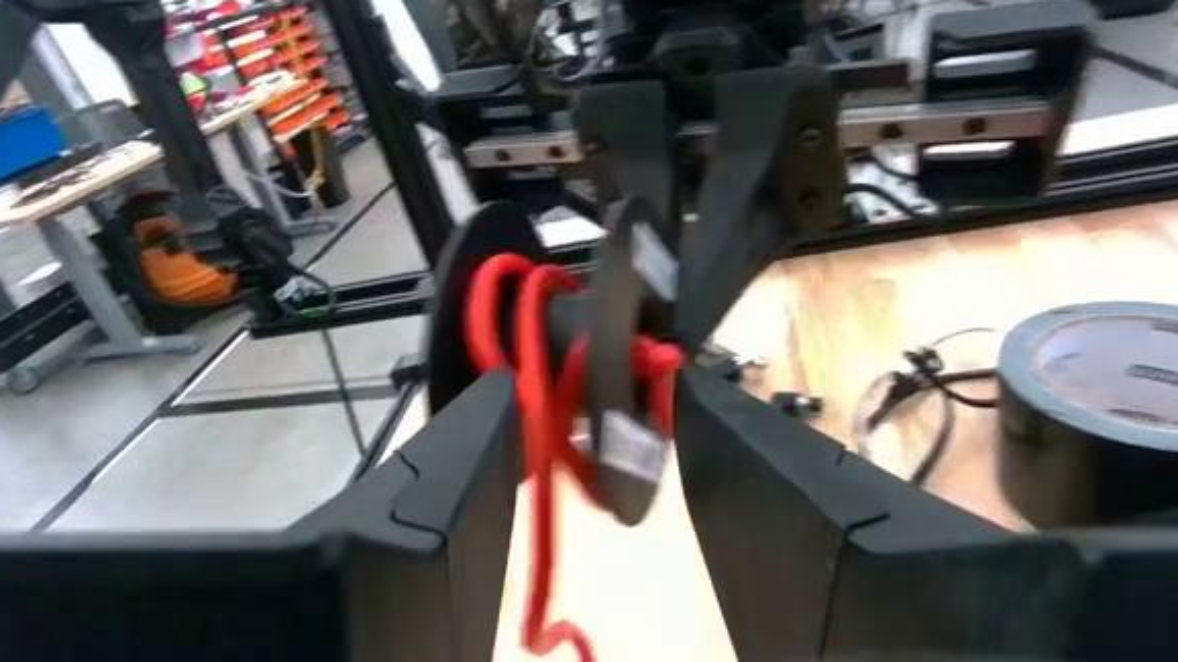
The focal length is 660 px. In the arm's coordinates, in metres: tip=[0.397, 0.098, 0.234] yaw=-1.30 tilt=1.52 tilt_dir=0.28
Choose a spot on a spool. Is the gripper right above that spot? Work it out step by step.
Spool: at (1091, 357)
Going straight down, the gripper lands at: (612, 463)
Error right in the picture ≈ 0.230 m
Error up in the picture ≈ 0.193 m
Picture right, in the arm's axes = (cos(yaw), sin(yaw)) = (cos(-1.30), sin(-1.30)) = (0.267, -0.964)
Picture up, in the arm's axes = (-sin(yaw), cos(yaw)) = (0.964, 0.267)
Move = error right × picture right + error up × picture up = 0.230 × (0.267, -0.964) + 0.193 × (0.964, 0.267) = (0.247, -0.170) m
Goal = tip + move = (0.397, 0.098) + (0.247, -0.170) = (0.644, -0.072) m
Length of the move = √(0.247² + (-0.170)²) = 0.300 m
Lined up (within 0.02 m)? 0.300 ≥ 0.02, so no
